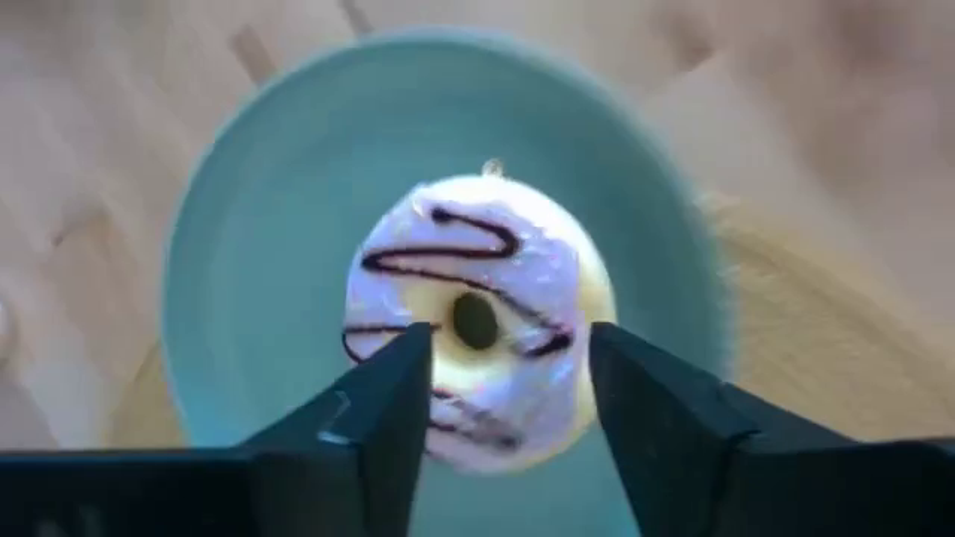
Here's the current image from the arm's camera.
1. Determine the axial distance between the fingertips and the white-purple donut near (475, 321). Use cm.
1.4 cm.
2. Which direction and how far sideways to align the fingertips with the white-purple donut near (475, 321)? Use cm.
Something like 1.1 cm to the left.
